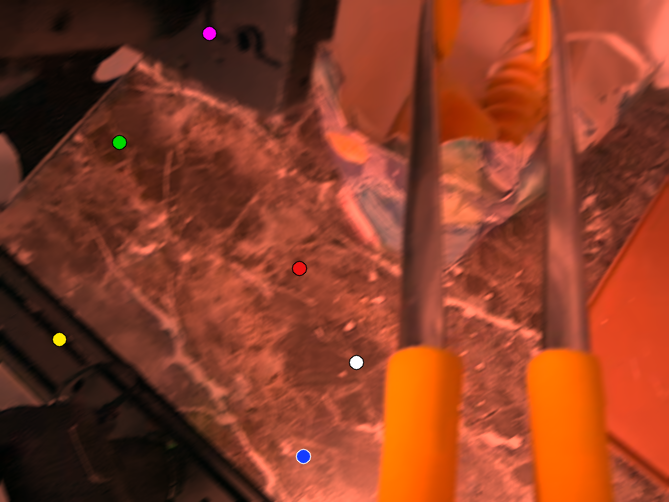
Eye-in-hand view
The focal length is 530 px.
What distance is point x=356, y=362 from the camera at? 44.6 centimeters.
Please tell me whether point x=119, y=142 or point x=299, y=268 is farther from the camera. Point x=119, y=142.
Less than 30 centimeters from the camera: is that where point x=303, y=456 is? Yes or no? No.
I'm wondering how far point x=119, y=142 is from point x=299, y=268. 21.2 centimeters.
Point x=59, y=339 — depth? 53.4 centimeters.
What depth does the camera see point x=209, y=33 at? 15.4 centimeters.
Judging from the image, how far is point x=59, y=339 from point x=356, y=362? 25.7 centimeters.
